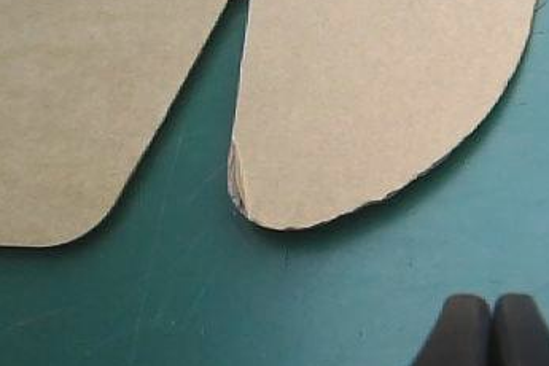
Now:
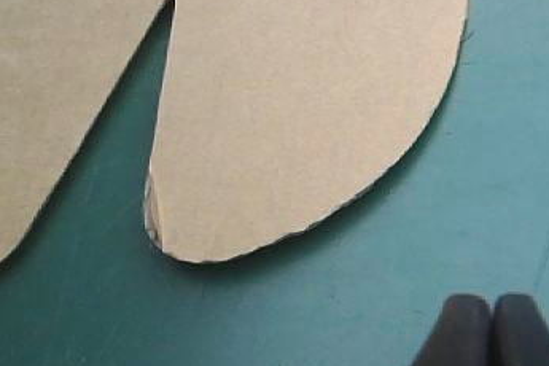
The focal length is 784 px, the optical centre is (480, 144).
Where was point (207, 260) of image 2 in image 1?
[290, 226]
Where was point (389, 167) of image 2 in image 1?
[464, 137]
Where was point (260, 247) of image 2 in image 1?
[339, 215]
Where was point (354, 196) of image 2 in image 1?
[430, 166]
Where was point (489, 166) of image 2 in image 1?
out of view
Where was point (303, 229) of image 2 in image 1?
[380, 198]
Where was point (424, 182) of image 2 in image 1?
[499, 152]
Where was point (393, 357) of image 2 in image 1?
hidden
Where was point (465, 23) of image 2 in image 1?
out of view
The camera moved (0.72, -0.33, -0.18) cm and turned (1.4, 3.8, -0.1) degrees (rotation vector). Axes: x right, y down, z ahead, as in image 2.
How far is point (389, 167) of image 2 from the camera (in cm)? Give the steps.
Same point in image 1: (464, 137)
Lens distortion: small
With the camera's turn undone = (464, 137) rotated by (-1.4, -3.8, 0.1) degrees = (412, 156)
Shift in x = 412 - 389 = 23 px
Pixels from centre = 412 - 480 = -68 px
Depth = (focal length × move right - pixels from centre × move ahead) / shift = (784 × 0.72 - (-68) × (-0.18)) / 23 = (564.48 - 12.24) / 23 = 552.24 / 23 = 24.0 cm
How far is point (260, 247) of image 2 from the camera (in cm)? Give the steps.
Same point in image 1: (339, 215)
Lens distortion: small
With the camera's turn undone = (339, 215) rotated by (-1.4, -3.8, 0.1) degrees = (284, 235)
Shift in x = 284 - 260 = 24 px
Pixels from centre = 284 - 480 = -196 px
Depth = (focal length × move right - pixels from centre × move ahead) / shift = (784 × 0.72 - (-196) × (-0.18)) / 24 = (564.48 - 35.28) / 24 = 529.2 / 24 = 22.1 cm
